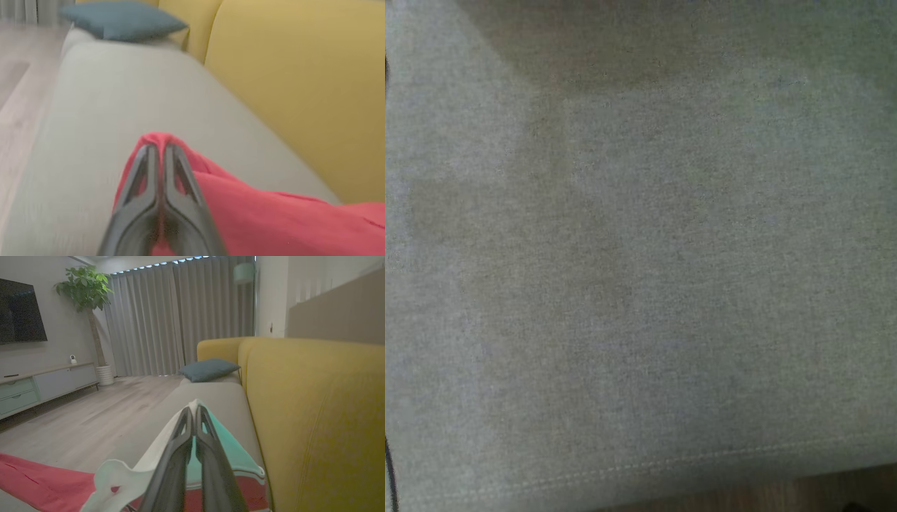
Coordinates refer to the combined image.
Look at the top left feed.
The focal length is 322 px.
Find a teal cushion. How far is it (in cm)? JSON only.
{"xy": [122, 19], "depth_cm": 145.0}
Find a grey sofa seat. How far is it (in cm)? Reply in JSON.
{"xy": [119, 93], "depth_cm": 79.7}
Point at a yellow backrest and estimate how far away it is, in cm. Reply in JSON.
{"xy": [382, 93], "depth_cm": 55.9}
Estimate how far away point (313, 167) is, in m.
0.70
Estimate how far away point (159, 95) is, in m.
0.83
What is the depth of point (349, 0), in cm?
74.5
